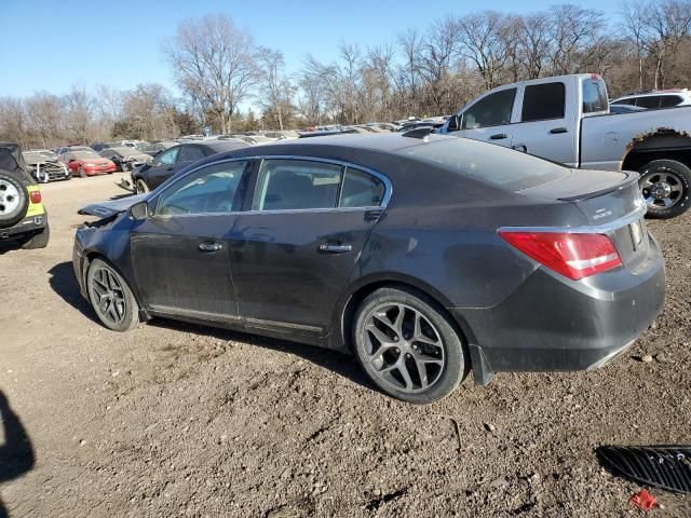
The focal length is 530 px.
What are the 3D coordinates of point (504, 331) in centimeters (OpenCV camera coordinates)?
(82, 38, 275)

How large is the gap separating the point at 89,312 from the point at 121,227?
1.38 m

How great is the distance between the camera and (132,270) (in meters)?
4.48

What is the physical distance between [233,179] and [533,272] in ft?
7.41

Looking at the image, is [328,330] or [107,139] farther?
[107,139]

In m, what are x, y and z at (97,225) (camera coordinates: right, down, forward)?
(-2.35, -0.32, 5.07)

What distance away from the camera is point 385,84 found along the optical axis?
6256 centimetres

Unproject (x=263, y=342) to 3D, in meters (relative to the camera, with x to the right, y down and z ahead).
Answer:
(-0.65, 0.67, 4.25)

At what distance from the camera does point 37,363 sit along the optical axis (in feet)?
14.2

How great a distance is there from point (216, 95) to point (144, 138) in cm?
1372

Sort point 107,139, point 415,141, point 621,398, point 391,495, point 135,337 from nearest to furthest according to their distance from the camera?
1. point 391,495
2. point 621,398
3. point 415,141
4. point 135,337
5. point 107,139

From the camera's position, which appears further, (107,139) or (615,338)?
(107,139)

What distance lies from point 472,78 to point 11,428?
61.7 metres

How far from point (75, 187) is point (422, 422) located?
18135 millimetres

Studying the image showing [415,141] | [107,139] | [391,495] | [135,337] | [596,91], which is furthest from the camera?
[107,139]

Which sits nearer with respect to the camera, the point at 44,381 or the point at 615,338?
the point at 615,338

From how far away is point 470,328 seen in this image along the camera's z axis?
9.29ft

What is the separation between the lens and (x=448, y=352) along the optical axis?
2.94 metres

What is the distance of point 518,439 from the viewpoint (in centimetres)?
277

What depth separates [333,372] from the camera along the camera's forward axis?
365 centimetres

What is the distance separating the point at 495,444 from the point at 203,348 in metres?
2.45

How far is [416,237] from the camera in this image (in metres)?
2.93

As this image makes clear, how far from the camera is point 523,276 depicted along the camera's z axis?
264 centimetres
